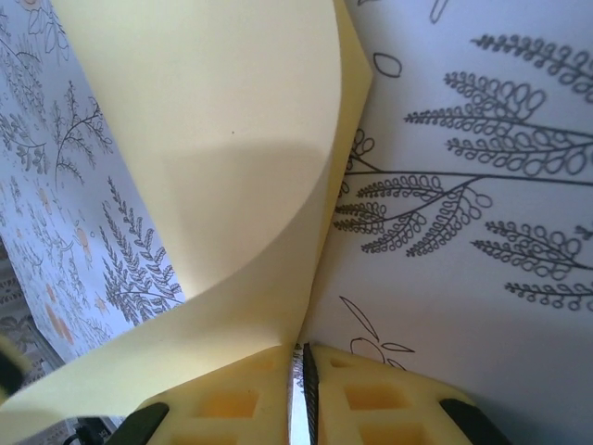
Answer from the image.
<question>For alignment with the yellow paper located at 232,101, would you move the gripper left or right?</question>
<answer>Left</answer>
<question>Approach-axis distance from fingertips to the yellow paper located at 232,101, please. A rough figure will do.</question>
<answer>16 millimeters</answer>
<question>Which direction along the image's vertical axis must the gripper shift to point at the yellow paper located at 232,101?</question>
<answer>Up</answer>
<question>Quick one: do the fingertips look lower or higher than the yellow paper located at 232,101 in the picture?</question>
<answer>Lower</answer>
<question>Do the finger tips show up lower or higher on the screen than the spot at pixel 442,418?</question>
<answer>Higher</answer>
